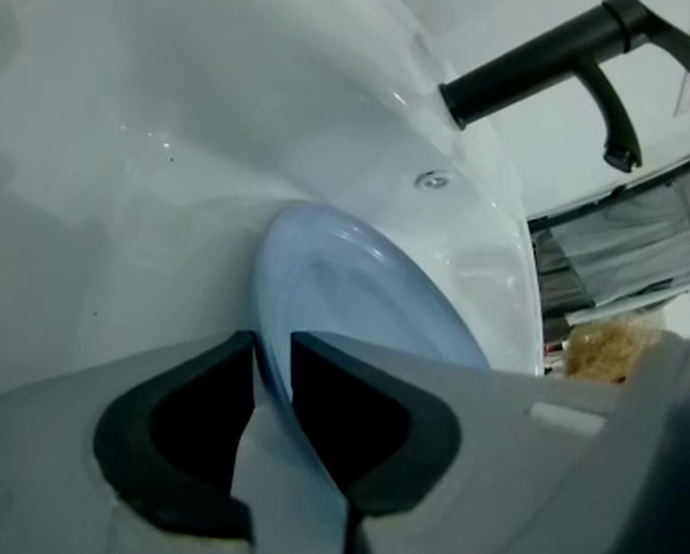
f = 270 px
Work out how far point x=315, y=191 is from point x=117, y=330. In millimetres, please. A rough figure will do. 154 millimeters.
Work out how far point x=151, y=35 is from point x=218, y=283. In millimetres, please. A rough figure will do. 128 millimeters.
Work out how far point x=398, y=223 is from point x=317, y=157. In millimetres, please. A rough figure will do. 132 millimeters.
Quick one: depth of point x=117, y=330? In millimetres, please. A rough figure will do. 103 millimeters.
For this image, determine the depth of point x=218, y=283. In millimetres, please. A rough figure will do. 144 millimeters.
